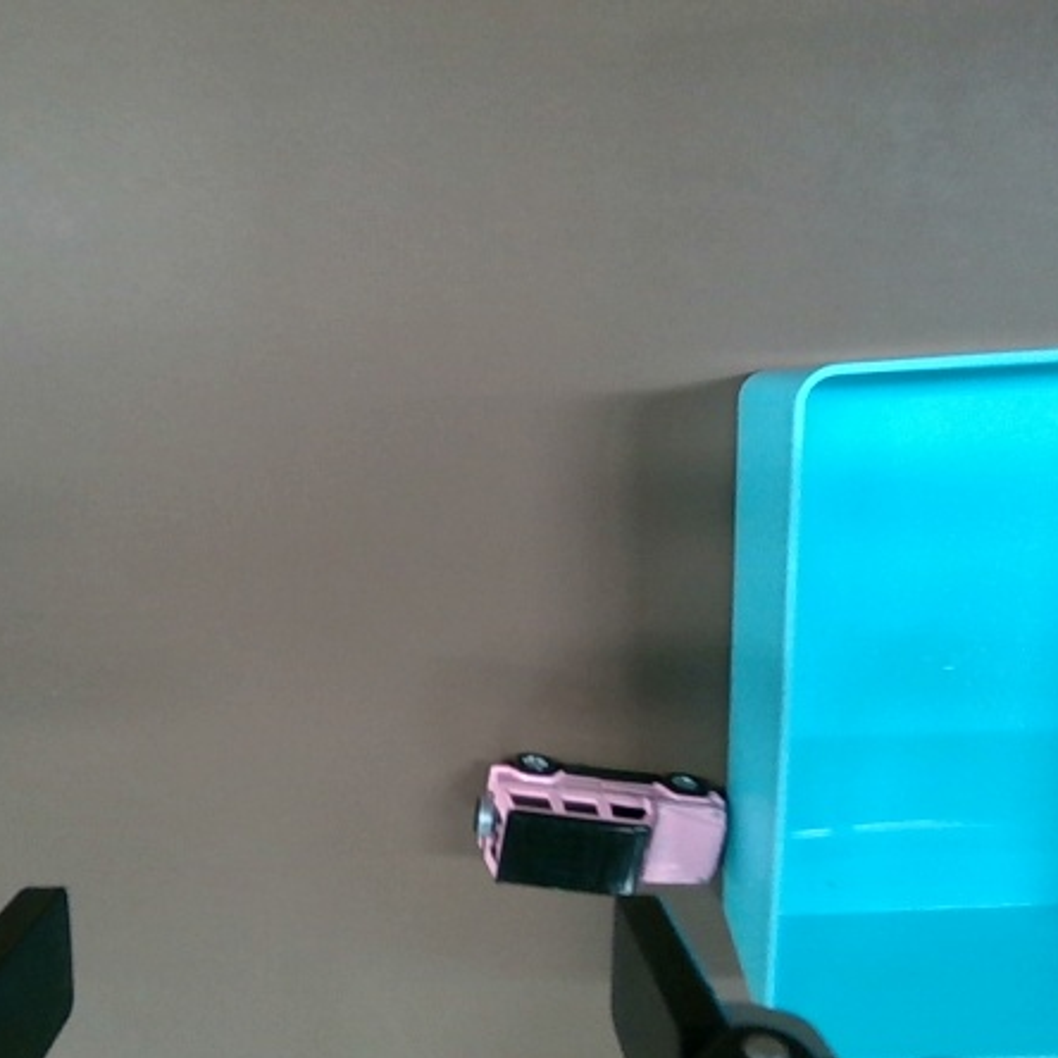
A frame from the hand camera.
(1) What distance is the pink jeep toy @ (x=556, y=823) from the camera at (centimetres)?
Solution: The depth is 40.4 cm.
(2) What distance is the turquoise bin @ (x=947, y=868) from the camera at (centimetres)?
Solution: The depth is 44.3 cm.
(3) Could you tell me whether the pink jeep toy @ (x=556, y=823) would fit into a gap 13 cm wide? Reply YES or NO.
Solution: YES
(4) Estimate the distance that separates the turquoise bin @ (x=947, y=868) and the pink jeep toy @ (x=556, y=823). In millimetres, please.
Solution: Around 202 mm.
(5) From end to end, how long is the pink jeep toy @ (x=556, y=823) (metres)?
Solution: I'd say 0.110 m.
